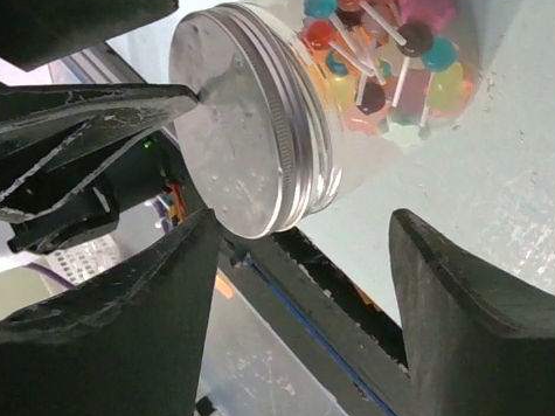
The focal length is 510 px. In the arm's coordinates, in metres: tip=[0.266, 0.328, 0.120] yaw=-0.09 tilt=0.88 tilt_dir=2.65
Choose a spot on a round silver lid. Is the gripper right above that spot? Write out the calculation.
Round silver lid: pixel (233, 133)
Spot straight below the gripper: (503, 102)
Error right in the image ≈ -0.047 m
Error up in the image ≈ 0.006 m (measured in the arm's xy plane; from this camera angle, the point appears below the landing spot)
Image right, in the arm's axes = (cos(yaw), sin(yaw)) = (cos(-0.09), sin(-0.09)) = (0.996, -0.090)
Image up, in the arm's axes = (-sin(yaw), cos(yaw)) = (0.090, 0.996)
Move = error right × image right + error up × image up = -0.047 × (0.996, -0.090) + 0.006 × (0.090, 0.996) = (-0.046, 0.010) m
New position = tip + move = (0.266, 0.328) + (-0.046, 0.010) = (0.220, 0.338) m
Length of the move = √((-0.046)² + 0.010²) = 0.047 m
Lined up (within 0.02 m)? 0.047 ≥ 0.02, so no
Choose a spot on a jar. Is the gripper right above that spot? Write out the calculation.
Jar: pixel (291, 59)
Spot straight below the gripper: (503, 102)
Error right in the image ≈ -0.033 m
Error up in the image ≈ 0.034 m
Image right, in the arm's axes = (cos(yaw), sin(yaw)) = (cos(-0.09), sin(-0.09)) = (0.996, -0.090)
Image up, in the arm's axes = (-sin(yaw), cos(yaw)) = (0.090, 0.996)
Move = error right × image right + error up × image up = -0.033 × (0.996, -0.090) + 0.034 × (0.090, 0.996) = (-0.030, 0.037) m
New position = tip + move = (0.266, 0.328) + (-0.030, 0.037) = (0.236, 0.365) m
Length of the move = √((-0.030)² + 0.037²) = 0.048 m
Lined up (within 0.02 m)? 0.048 ≥ 0.02, so no
